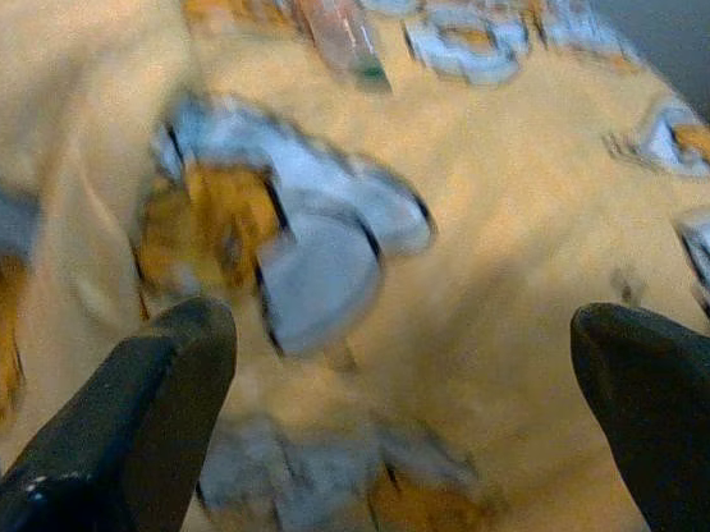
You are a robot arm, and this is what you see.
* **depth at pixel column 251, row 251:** 363 mm
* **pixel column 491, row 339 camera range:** 383 mm
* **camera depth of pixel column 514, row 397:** 407 mm
